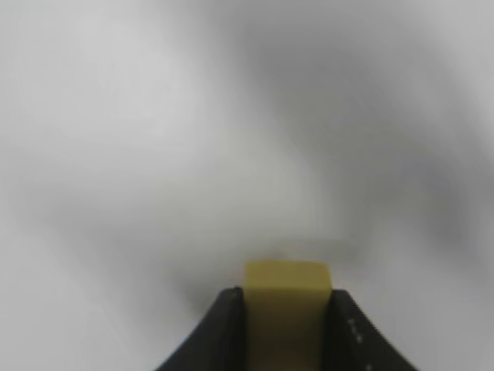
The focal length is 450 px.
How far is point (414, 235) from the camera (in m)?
0.146
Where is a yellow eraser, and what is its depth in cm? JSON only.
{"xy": [287, 294], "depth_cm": 9.7}
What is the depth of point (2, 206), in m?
0.135
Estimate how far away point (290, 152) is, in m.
0.135
